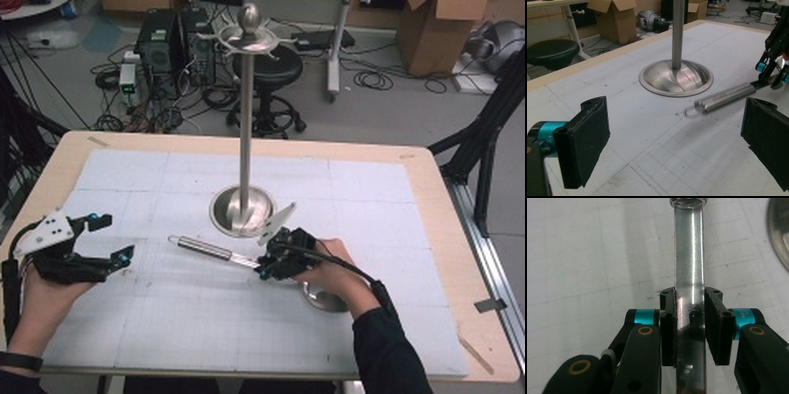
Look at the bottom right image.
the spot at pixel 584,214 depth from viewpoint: 16.2 cm.
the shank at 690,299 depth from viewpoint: 8.9 cm.
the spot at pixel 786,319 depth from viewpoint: 12.1 cm.
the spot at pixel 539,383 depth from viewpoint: 12.7 cm.
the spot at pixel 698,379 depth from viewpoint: 8.0 cm.
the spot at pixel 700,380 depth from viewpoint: 8.0 cm.
